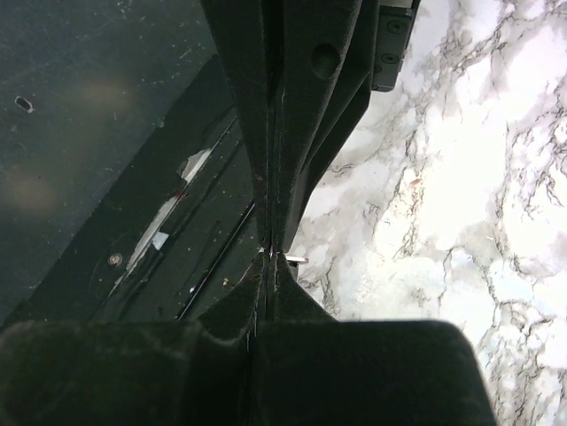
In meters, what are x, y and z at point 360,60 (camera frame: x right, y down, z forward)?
(0.027, -0.057, 0.127)

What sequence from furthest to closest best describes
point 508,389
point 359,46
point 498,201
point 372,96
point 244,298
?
point 372,96, point 498,201, point 508,389, point 359,46, point 244,298

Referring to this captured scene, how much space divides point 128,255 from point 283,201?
23.2 cm

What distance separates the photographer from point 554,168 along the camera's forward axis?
33.2cm

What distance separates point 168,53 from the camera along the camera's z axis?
369 mm

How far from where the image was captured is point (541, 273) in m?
0.31

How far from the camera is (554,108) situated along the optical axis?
34.9 centimetres

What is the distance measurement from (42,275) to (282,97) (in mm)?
308

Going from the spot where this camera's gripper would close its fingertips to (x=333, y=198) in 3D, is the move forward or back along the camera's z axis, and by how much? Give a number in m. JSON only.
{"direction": "forward", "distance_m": 0.178}

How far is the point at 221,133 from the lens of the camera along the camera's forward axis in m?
0.34

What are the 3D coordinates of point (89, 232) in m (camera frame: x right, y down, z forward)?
(-0.180, 0.017, 0.318)

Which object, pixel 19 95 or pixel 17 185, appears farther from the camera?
pixel 19 95

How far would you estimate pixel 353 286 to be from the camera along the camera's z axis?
0.31m

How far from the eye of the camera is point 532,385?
283mm

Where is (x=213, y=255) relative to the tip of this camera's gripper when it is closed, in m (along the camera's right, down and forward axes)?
(-0.060, 0.017, 0.168)

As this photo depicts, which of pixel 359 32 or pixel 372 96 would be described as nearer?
pixel 359 32

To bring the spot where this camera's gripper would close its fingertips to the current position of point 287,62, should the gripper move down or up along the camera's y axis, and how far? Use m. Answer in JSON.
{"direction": "up", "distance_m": 0.062}

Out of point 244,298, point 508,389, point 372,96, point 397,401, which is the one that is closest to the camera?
point 397,401

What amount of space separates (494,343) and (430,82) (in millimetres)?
257

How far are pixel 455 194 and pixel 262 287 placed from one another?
0.917 ft

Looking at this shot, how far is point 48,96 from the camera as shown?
357mm

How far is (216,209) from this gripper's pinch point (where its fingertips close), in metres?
0.19

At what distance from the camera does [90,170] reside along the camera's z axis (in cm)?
33.4

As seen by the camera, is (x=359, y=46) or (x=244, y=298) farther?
(x=359, y=46)

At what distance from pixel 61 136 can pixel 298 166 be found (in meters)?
0.33

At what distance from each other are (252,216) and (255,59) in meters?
0.23

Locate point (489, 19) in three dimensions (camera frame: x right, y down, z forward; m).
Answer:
(0.224, -0.215, 0.379)
